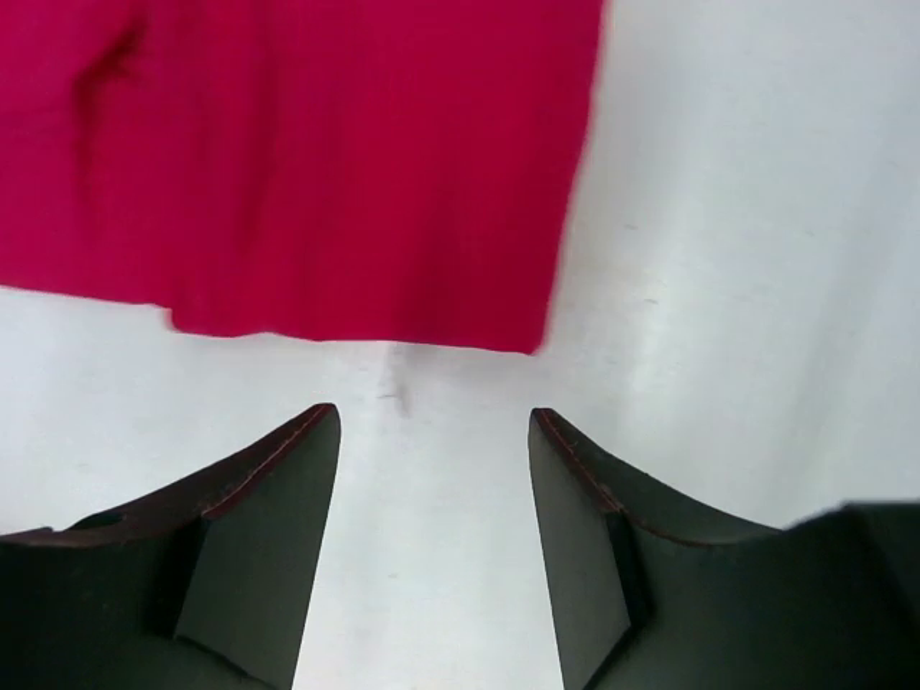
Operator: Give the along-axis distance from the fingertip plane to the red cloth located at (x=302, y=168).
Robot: 16.0cm
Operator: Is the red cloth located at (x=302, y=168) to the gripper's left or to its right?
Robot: Left
